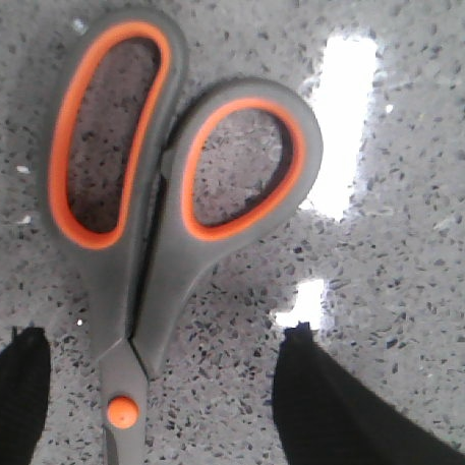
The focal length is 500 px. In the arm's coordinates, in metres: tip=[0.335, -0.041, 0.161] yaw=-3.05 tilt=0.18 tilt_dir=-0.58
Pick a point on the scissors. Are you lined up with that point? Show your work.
Scissors: at (141, 267)
Where the gripper would land: (177, 306)
Gap right in the picture ≈ -0.011 m
Gap up in the picture ≈ 0.010 m
Picture right, in the arm's axes = (cos(yaw), sin(yaw)) = (cos(-3.05), sin(-3.05)) = (-0.996, -0.091)
Picture up, in the arm's axes = (-sin(yaw), cos(yaw)) = (0.091, -0.996)
Move = gap right × picture right + gap up × picture up = -0.011 × (-0.996, -0.091) + 0.010 × (0.091, -0.996) = (0.012, -0.009) m
Target = tip + move = (0.335, -0.041) + (0.012, -0.009) = (0.347, -0.050) m
Distance to move = √(0.012² + (-0.009)²) = 0.015 m
Lined up (within 0.02 m)? 0.015 < 0.02, so yes
